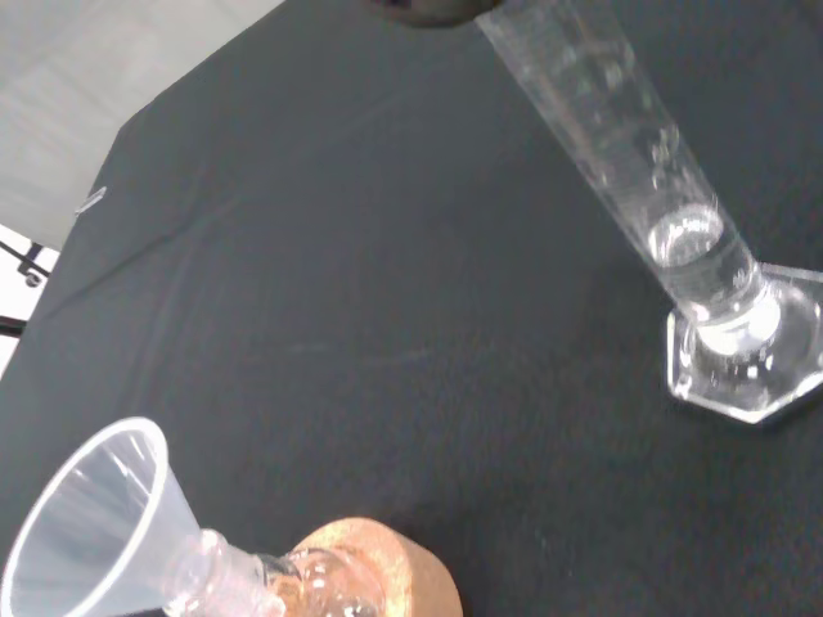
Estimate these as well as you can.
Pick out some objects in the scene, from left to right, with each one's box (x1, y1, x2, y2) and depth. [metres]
clear plastic funnel: [0, 418, 208, 617], 0.232 m
clear glass flask: [0, 418, 384, 617], 0.232 m
clear glass flask: [477, 0, 823, 423], 0.246 m
clear graduated cylinder: [478, 0, 765, 324], 0.179 m

